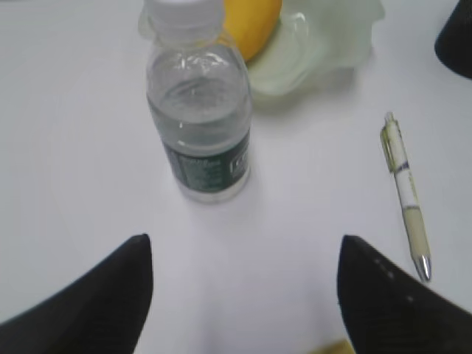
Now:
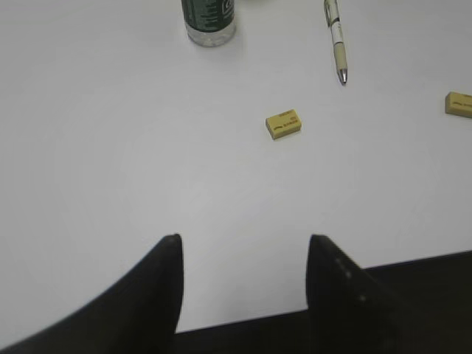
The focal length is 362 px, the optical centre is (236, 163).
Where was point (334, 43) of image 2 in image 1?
[404, 207]
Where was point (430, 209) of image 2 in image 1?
out of view
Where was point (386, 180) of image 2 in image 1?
out of view
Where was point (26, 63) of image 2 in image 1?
out of view
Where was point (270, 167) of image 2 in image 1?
out of view
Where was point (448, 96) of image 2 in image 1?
out of view
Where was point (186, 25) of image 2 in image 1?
[175, 178]
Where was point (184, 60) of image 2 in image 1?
[170, 230]
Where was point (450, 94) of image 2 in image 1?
out of view
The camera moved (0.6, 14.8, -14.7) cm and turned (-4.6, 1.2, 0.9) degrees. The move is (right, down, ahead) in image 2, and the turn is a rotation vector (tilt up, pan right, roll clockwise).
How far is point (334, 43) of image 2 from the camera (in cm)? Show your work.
Same point in image 1: (404, 207)
Lens distortion: small
With the camera's turn undone = (404, 207) rotated by (4.6, -1.2, -0.9) degrees = (394, 175)
Disparity in y = 175 - 43 = 132 px
Pixels from centre = 175 - 163 = 12 px
Depth = (focal length * move down - pixels from centre * move ahead) / disparity = (362 * 14.8 - 12 * (-14.7)) / 132 = (5357.6 - (-176.4)) / 132 = 5534 / 132 = 41.9 cm
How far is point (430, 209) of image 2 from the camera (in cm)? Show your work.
Same point in image 1: out of view, so can't triangulate
Depth ~ 34.3 cm
